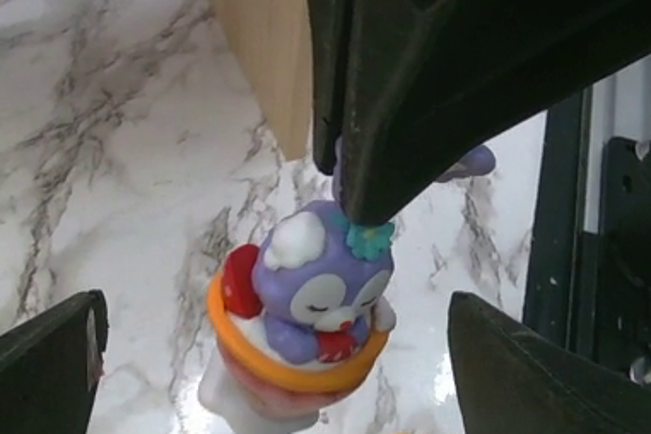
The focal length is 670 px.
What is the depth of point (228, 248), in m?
0.44
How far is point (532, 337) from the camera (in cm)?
11.4
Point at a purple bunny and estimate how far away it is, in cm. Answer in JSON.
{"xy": [323, 269], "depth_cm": 15.5}
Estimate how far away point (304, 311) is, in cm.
16.0
